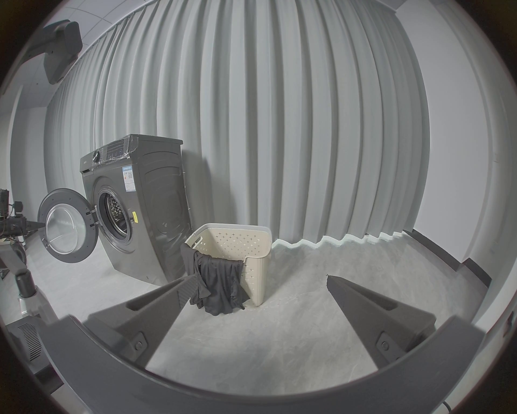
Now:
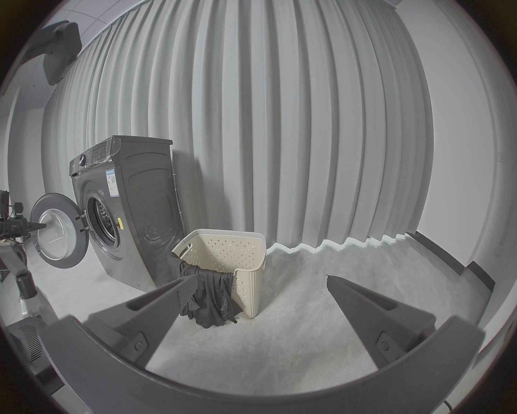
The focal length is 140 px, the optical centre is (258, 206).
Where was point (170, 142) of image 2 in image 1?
[181, 142]
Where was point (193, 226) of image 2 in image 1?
[201, 222]
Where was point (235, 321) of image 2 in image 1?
[243, 308]
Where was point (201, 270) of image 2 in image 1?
[213, 258]
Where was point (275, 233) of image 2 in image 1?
[277, 229]
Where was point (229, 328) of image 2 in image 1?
[236, 316]
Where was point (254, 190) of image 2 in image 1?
[258, 188]
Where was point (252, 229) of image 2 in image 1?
[257, 225]
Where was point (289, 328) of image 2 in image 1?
[292, 315]
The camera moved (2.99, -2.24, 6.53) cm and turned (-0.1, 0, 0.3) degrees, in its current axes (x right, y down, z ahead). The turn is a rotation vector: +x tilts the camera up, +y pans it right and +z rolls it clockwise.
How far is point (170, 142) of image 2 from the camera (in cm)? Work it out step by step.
Same point in image 1: (181, 142)
Lens distortion: too large to triangulate
Depth ~ 70.9 cm
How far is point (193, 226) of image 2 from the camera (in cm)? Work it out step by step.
Same point in image 1: (201, 222)
Lens distortion: small
Without the rotation = (201, 222) rotated by (0.1, 0, -0.3) degrees = (201, 222)
Disparity in x = 201 - 193 = 8 px, too small to triangulate
Depth ~ 103.0 cm
